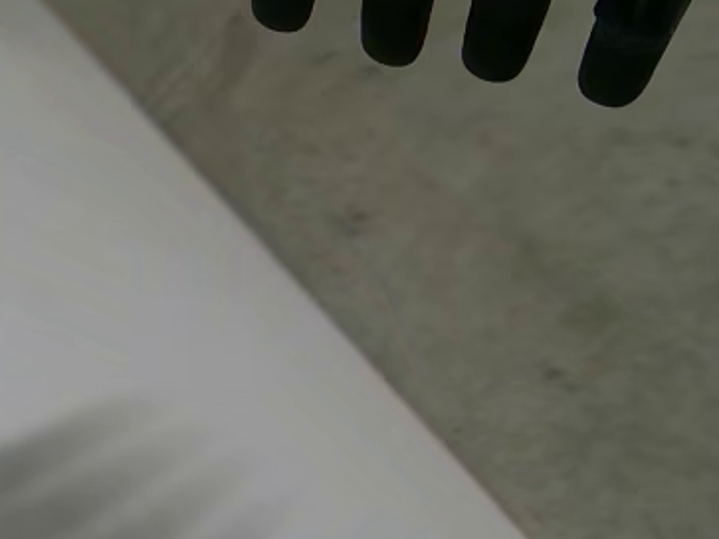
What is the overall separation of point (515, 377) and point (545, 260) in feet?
0.314

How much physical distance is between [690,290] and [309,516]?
0.364 metres

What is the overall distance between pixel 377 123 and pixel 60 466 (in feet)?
1.478

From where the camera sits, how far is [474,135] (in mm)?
642

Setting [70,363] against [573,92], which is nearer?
[70,363]

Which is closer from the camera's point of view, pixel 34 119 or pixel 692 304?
pixel 34 119

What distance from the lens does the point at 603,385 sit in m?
0.629

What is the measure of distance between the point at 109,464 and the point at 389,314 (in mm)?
394

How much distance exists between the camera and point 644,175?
0.615 metres

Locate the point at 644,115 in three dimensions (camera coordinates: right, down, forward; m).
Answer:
(0.205, -0.110, 0.613)

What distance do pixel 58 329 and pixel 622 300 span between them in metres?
0.439

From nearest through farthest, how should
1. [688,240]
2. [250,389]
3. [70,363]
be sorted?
[70,363] < [250,389] < [688,240]

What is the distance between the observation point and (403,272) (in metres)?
0.662

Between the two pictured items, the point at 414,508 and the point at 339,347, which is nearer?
the point at 414,508

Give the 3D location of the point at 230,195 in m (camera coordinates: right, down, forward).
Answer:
(-0.115, -0.066, 0.695)

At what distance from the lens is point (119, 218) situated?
481 millimetres

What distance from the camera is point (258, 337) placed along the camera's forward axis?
51.2cm

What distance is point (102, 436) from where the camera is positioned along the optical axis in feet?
0.995

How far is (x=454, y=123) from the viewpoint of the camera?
0.646m

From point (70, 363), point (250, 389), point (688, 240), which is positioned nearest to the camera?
point (70, 363)

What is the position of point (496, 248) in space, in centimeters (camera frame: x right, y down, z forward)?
(10.6, -1.5, 64.3)

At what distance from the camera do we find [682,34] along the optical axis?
1.983 feet

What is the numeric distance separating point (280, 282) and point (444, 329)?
14.1cm
